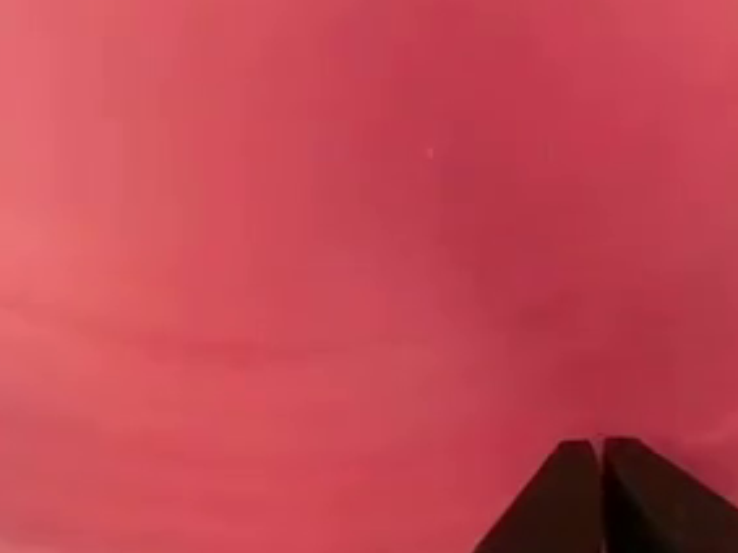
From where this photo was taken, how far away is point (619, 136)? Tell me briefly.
From where the picture was taken, point (619, 136) is about 4.3 in away.
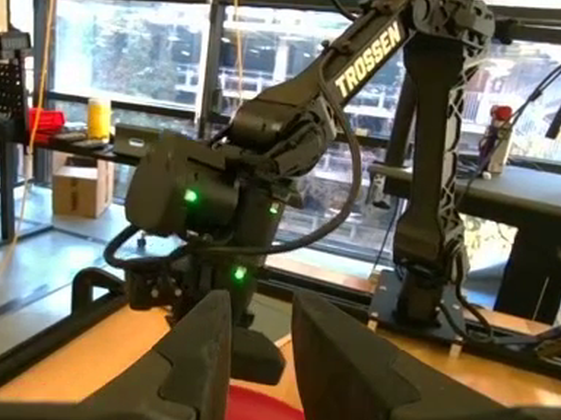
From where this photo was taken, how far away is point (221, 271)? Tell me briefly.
From where the picture was taken, point (221, 271) is about 14.5 in away.
